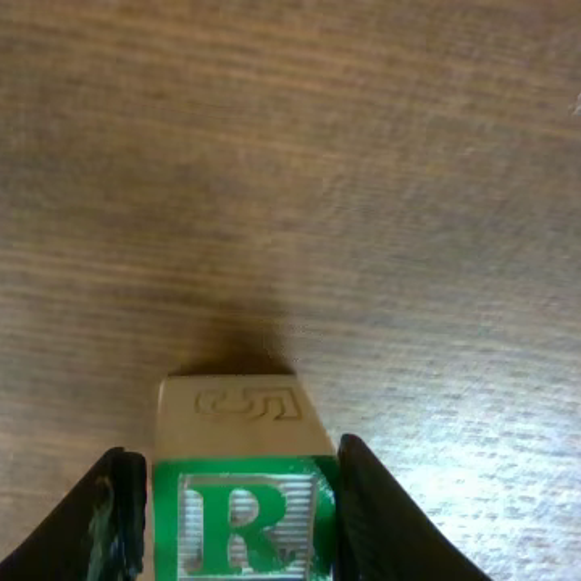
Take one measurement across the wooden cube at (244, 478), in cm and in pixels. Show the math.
Physical span ≈ 2.7 cm
Endpoints: (154, 478), (334, 478)
Span in the image = 334 - 154 = 180 px
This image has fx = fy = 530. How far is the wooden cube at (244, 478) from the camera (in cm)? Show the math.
Depth = focal length · physical span / span in the image = 530 · 2.7 / 180 = 8.0 cm
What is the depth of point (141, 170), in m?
0.10
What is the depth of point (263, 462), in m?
0.08
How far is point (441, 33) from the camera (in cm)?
10.0
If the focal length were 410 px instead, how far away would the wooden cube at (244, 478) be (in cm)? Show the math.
Depth = focal length · physical span / span in the image = 410 · 2.7 / 180 = 6.2 cm
